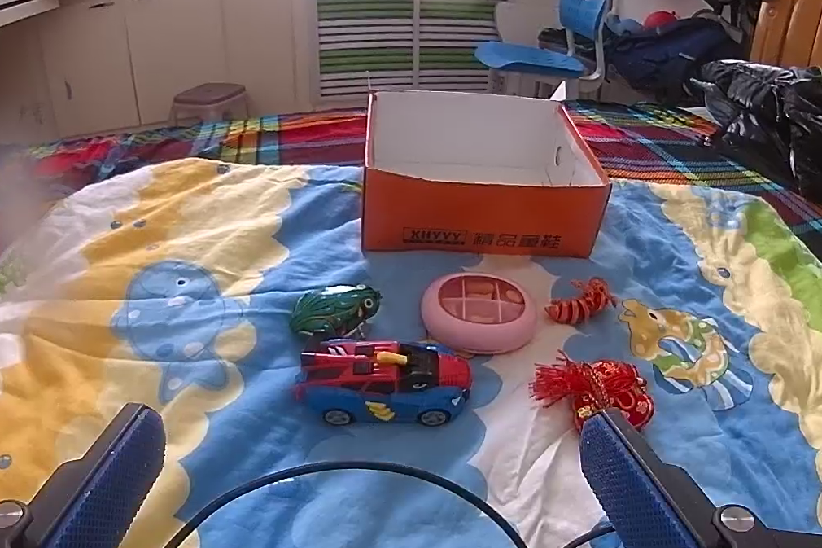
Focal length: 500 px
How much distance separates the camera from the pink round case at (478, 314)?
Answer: Approximately 36.8 centimetres.
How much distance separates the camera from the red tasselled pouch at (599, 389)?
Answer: Approximately 29.8 centimetres.
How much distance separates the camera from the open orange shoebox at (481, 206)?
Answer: Approximately 41.9 centimetres.
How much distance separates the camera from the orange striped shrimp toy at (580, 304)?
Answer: Approximately 38.1 centimetres.
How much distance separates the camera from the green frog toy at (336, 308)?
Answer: Approximately 37.1 centimetres.
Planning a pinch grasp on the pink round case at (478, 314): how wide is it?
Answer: Around 9.1 centimetres across.
